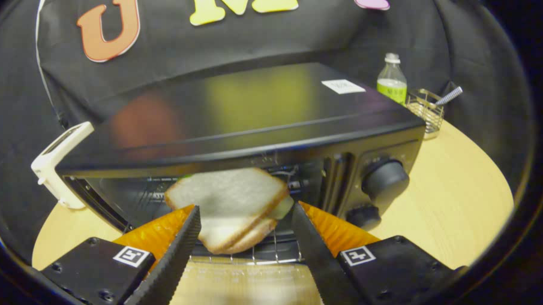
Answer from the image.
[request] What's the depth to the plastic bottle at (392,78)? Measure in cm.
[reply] 27.0 centimeters
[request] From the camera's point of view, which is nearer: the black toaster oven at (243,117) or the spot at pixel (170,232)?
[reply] the spot at pixel (170,232)
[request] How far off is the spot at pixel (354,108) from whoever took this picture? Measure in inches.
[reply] 4.7 inches
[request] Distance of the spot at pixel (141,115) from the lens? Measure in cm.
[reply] 16.6 centimeters
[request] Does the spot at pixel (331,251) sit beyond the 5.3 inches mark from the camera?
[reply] no
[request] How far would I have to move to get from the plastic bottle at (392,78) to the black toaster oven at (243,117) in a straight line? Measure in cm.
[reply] 30.1 centimeters
